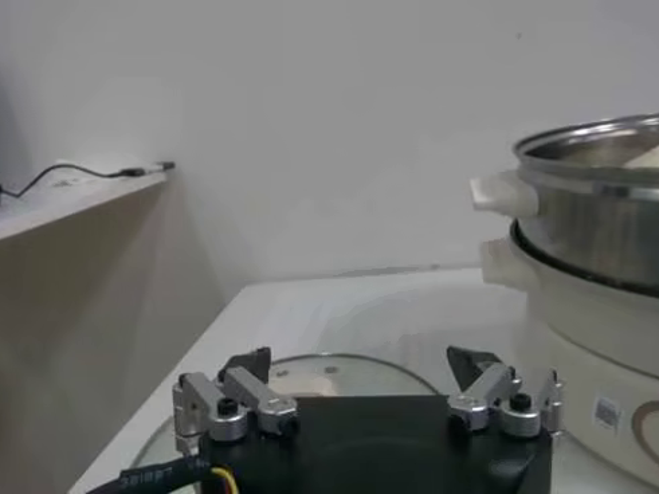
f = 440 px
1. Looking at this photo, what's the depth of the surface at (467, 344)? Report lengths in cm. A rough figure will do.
about 49 cm
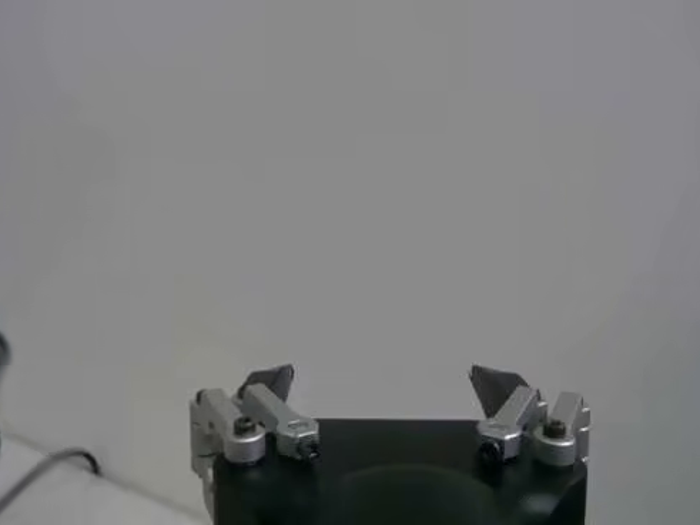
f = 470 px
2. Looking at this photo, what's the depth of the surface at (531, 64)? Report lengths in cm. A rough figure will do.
about 39 cm
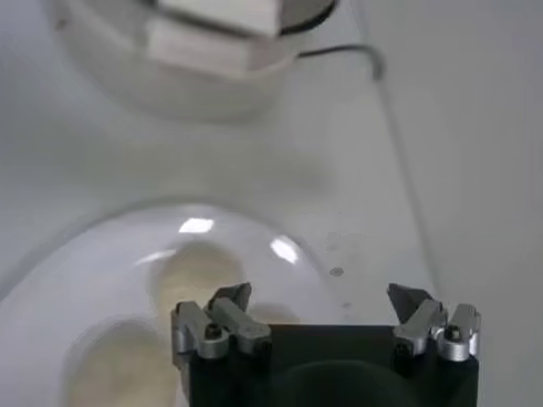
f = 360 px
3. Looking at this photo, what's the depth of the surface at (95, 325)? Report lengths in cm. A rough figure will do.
about 32 cm
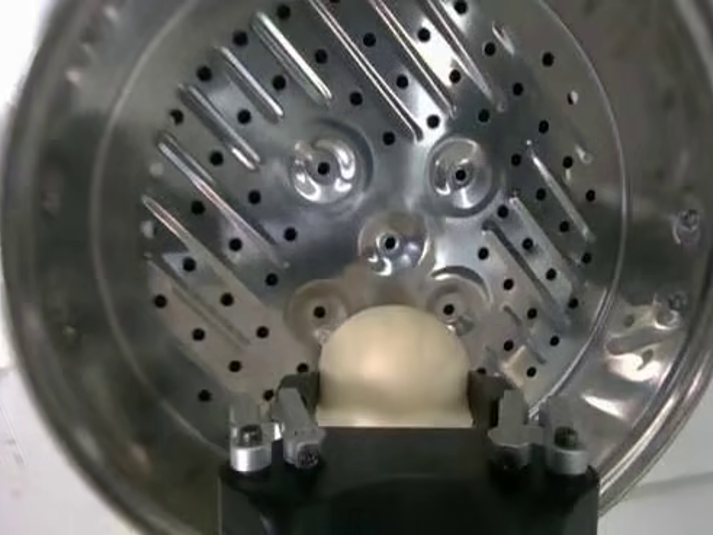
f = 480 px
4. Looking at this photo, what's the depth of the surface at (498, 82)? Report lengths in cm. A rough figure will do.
about 24 cm
